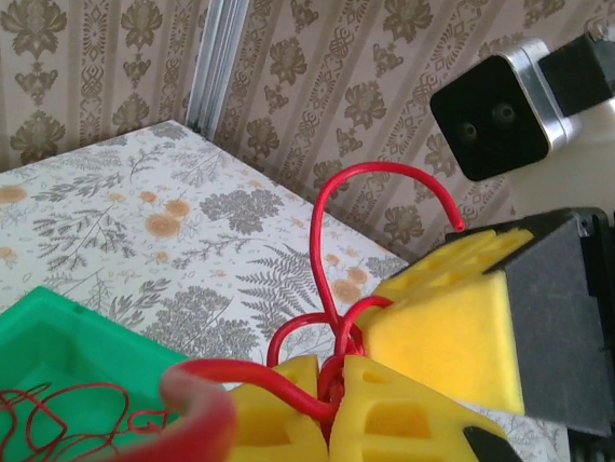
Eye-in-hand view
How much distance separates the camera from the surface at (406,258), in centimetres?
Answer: approx. 69.0cm
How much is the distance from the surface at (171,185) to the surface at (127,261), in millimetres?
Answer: approx. 155mm
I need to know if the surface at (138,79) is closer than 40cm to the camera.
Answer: no
